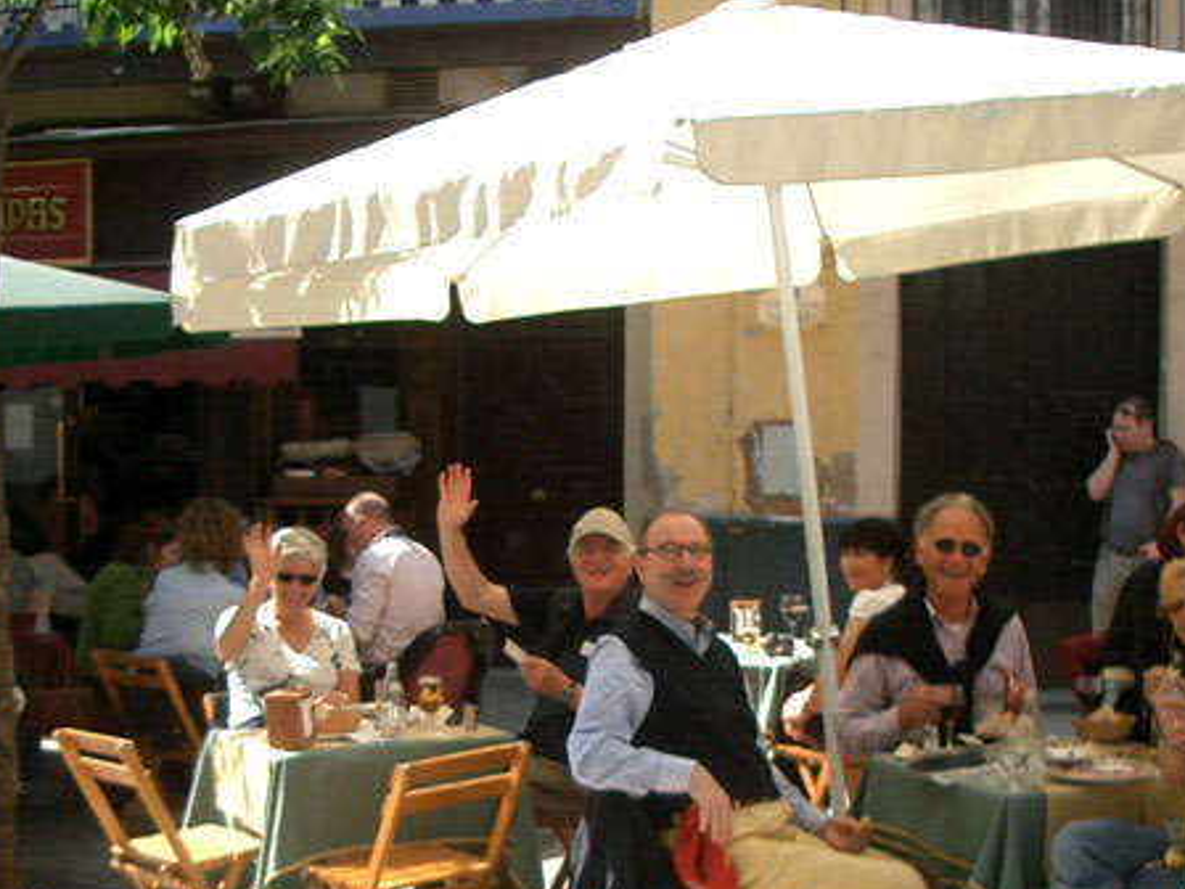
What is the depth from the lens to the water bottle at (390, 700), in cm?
572.7
